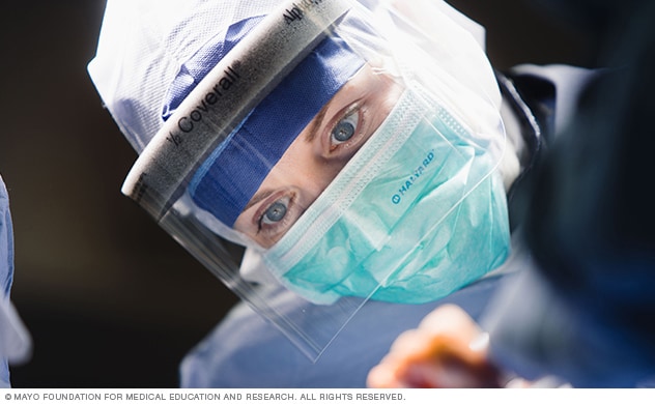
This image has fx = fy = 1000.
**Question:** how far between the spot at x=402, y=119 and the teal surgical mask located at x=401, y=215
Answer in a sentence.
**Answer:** They're about 5.5 centimeters apart.

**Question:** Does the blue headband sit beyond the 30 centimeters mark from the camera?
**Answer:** Yes

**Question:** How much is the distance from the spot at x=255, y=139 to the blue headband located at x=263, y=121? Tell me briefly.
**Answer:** Best guess: 1.1 centimeters.

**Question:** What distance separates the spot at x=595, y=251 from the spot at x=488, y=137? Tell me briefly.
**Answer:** Around 9.9 centimeters, point to point.

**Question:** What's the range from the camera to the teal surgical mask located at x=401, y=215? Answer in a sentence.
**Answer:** It's about 56.5 centimeters away.

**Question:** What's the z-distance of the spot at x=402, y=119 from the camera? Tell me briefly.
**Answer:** 55.4 centimeters.

